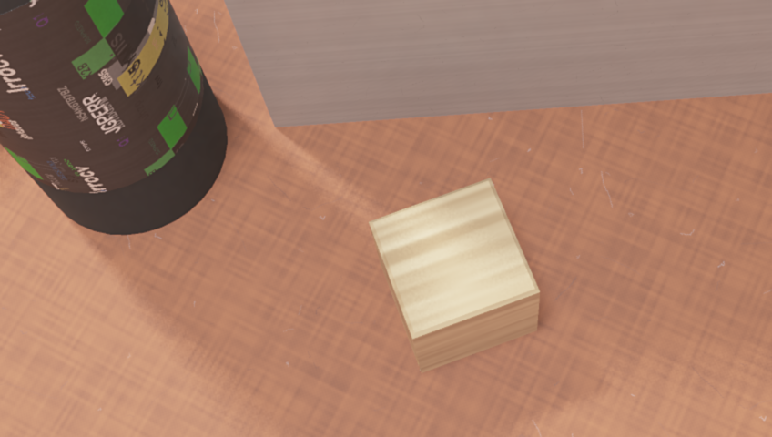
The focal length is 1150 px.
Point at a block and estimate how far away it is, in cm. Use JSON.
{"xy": [457, 274], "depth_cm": 37.8}
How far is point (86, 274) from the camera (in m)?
0.439
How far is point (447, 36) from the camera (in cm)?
39.8
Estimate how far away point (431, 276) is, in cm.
37.8
